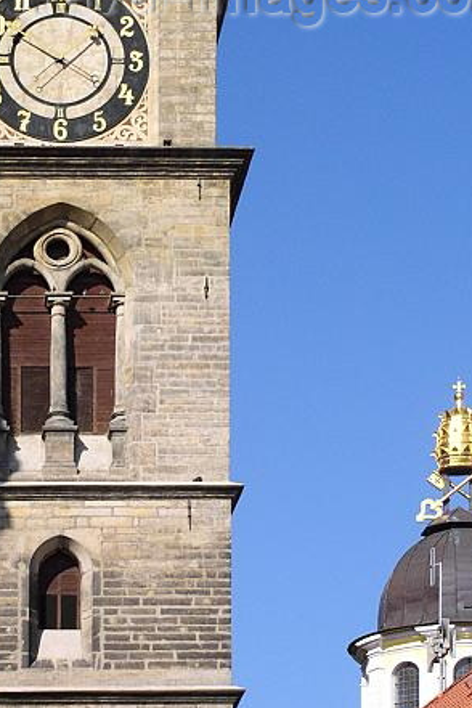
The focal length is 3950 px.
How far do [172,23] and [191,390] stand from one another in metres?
3.91

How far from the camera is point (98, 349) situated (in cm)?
3884

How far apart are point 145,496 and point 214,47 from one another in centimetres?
486

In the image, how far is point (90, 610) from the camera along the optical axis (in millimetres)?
37715

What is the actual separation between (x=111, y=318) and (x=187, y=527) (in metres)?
2.36

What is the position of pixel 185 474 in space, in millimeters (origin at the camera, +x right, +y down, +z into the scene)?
(-488, 1162, 38109)

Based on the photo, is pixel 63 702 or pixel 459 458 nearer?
pixel 63 702

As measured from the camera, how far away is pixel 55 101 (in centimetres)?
3941

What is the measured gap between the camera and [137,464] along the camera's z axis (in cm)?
3817

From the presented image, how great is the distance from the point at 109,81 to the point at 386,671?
18.6m

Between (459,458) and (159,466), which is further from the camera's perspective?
(459,458)

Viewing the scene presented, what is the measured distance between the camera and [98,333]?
38.8 meters

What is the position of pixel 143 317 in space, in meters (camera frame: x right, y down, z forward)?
(-0.90, -0.36, 38.65)

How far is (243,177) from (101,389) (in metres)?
2.62

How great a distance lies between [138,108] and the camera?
3953 cm

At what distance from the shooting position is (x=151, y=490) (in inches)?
1494

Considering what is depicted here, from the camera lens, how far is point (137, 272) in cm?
3877

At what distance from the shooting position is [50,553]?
124 ft

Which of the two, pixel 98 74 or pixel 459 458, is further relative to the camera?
pixel 459 458

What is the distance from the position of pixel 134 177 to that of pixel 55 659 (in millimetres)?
4933

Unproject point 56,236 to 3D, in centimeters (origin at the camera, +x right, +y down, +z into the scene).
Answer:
(-177, -116, 3905)
